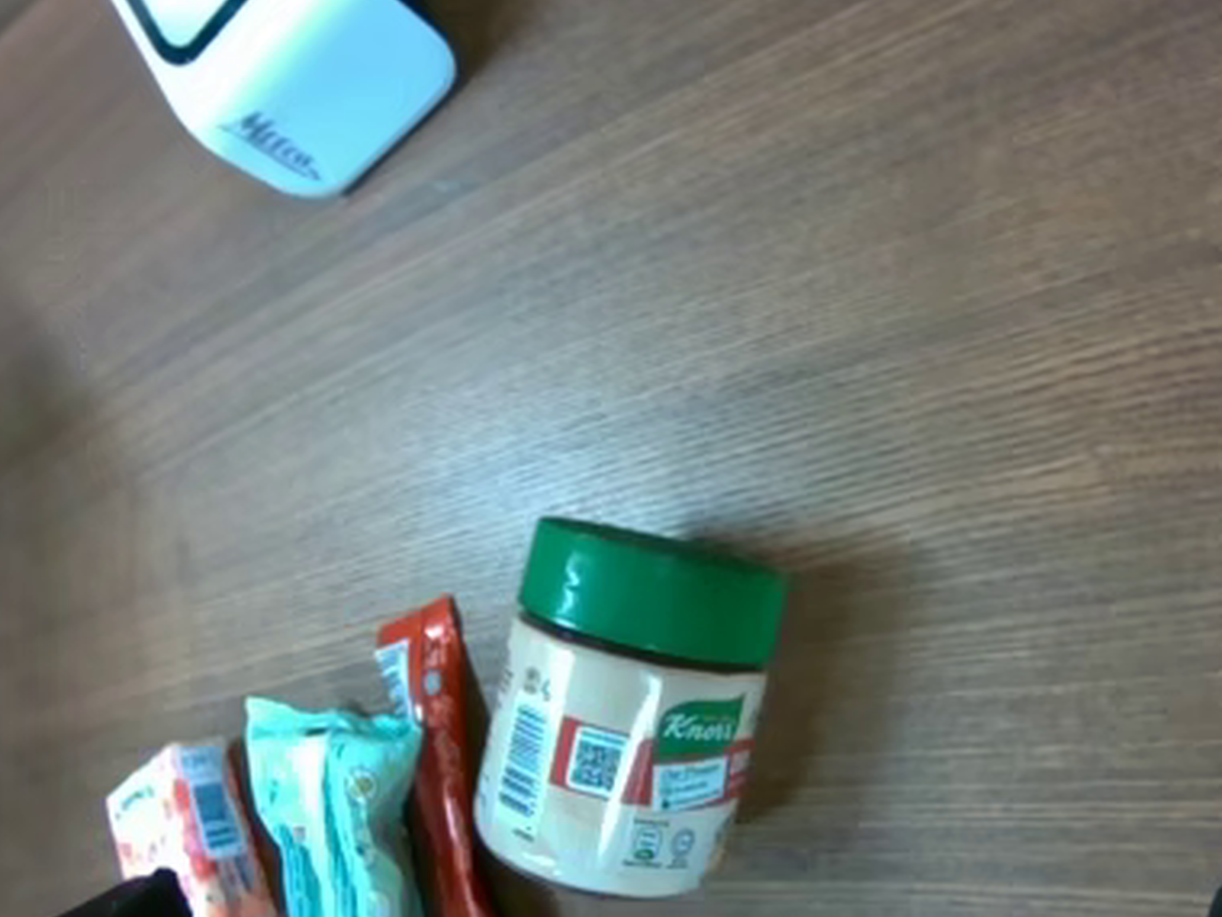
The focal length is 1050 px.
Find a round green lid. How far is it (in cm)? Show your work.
Position in the image: (628, 587)
Edge pixels: (529, 566), (780, 622)
Span in pixels = √((780 − 529)² + (622 − 566)²) = 257 px
Actual span ≈ 6.2 cm
Depth = focal length × actual span ÷ span in pixels = 1050 × 6.2 ÷ 257 = 25.3 cm
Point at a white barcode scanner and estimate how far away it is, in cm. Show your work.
Position in the image: (300, 59)
Edge pixels: (162, 85), (451, 85)
Span in pixels = 451 − 162 = 289 px
Actual span ≈ 9.7 cm
Depth = focal length × actual span ÷ span in pixels = 1050 × 9.7 ÷ 289 = 35.2 cm
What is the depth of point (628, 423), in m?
0.320
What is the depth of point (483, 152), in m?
0.360
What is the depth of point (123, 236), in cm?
48.3
